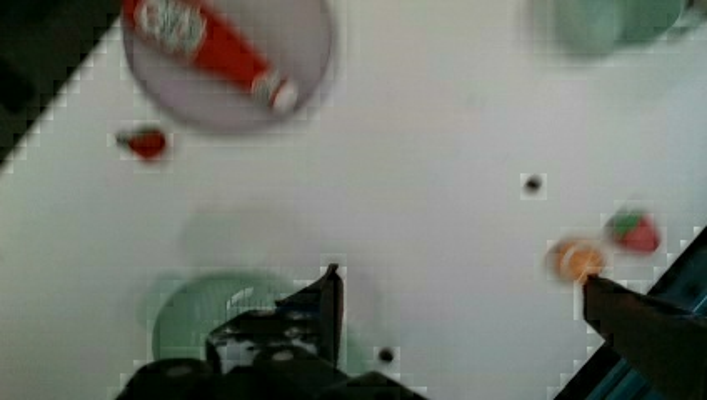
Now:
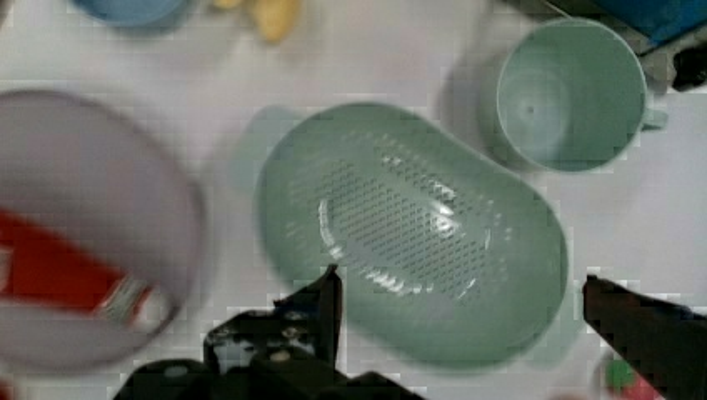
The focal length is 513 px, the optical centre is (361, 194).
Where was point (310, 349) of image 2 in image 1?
on the gripper
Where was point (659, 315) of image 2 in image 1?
on the gripper
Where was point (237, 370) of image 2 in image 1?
on the gripper
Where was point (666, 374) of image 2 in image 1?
on the gripper
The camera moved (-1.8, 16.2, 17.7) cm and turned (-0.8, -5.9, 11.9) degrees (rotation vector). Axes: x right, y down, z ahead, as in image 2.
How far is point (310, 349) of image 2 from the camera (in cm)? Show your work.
Same point in image 1: it moves with the camera, so can't triangulate
Estimated depth: about 10.7 cm
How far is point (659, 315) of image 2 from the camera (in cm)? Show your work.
Same point in image 1: it moves with the camera, so can't triangulate
Estimated depth: about 13.2 cm
